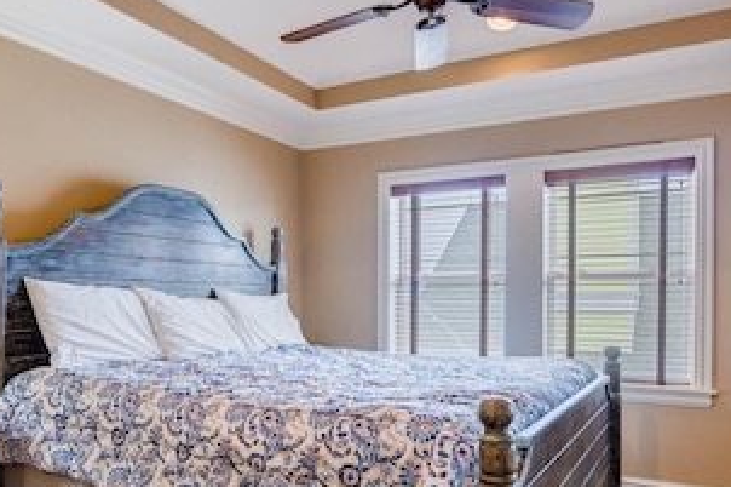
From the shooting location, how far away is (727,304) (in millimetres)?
3635

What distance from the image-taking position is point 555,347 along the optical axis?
4.11 m

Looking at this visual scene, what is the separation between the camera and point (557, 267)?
13.6 feet

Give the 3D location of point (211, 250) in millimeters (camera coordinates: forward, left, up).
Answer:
(4002, 970, -66)

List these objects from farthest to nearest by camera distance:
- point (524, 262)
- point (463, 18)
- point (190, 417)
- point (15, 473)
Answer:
1. point (524, 262)
2. point (463, 18)
3. point (15, 473)
4. point (190, 417)

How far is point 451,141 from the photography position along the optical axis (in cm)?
455

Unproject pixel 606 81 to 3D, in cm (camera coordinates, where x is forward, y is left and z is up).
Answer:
(392, -143, 94)

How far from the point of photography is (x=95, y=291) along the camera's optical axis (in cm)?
304

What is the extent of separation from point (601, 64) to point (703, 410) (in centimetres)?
206

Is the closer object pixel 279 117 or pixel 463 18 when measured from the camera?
pixel 463 18

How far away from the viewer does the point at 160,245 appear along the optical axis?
12.0 ft

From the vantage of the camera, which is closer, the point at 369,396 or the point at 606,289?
the point at 369,396

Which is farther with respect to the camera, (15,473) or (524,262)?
(524,262)

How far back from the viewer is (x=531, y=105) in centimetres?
424

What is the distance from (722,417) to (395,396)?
99.0 inches

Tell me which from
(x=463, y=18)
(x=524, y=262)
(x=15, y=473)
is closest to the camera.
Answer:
(x=15, y=473)

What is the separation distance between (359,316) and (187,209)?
1579 millimetres

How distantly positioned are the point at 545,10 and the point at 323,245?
9.31 feet

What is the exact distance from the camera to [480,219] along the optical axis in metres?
4.48

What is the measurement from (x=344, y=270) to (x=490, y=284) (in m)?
1.13

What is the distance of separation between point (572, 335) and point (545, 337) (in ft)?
0.54

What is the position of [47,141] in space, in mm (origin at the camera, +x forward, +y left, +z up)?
(3197, 1582, 486)

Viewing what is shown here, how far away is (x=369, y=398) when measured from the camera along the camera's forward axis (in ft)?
6.61
